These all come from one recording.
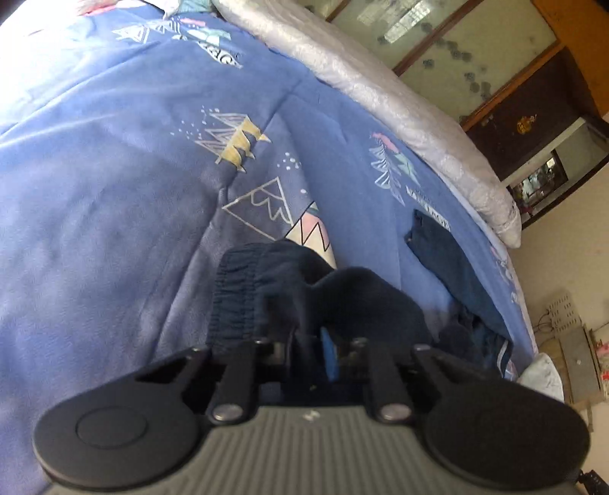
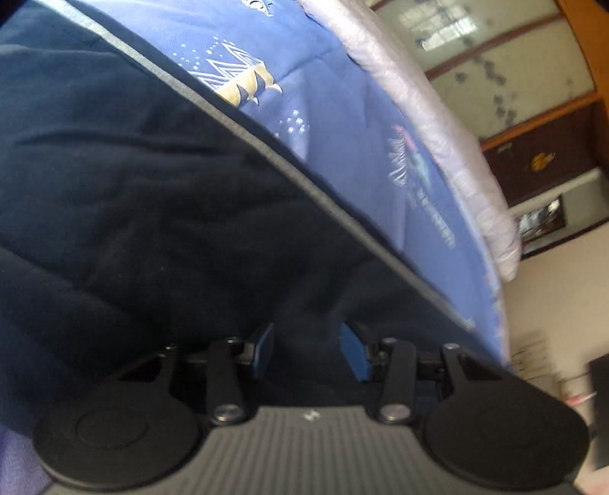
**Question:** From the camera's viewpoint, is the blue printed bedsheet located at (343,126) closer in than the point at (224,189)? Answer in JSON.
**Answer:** {"answer": false}

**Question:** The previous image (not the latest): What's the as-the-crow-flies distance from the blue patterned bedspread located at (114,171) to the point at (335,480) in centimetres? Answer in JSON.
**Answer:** {"answer_cm": 26.0}

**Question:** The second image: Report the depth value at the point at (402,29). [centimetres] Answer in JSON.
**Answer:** {"answer_cm": 138.8}

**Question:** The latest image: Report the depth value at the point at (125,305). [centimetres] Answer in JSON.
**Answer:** {"answer_cm": 10.2}

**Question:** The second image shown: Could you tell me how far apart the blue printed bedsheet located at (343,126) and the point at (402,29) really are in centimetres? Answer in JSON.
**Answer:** {"answer_cm": 185.2}

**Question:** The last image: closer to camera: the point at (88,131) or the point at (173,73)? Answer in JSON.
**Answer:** {"answer": "point at (88,131)"}

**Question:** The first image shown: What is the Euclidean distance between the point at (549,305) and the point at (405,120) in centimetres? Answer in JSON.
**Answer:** {"answer_cm": 162.6}

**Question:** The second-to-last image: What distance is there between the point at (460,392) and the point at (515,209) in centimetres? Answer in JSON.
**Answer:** {"answer_cm": 131.6}

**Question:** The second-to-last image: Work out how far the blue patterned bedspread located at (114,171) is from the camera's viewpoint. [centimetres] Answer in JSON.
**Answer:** {"answer_cm": 19.4}

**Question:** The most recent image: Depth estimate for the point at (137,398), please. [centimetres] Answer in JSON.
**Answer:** {"answer_cm": 5.9}

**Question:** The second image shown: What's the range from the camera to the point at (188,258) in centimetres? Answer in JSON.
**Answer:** {"answer_cm": 13.3}

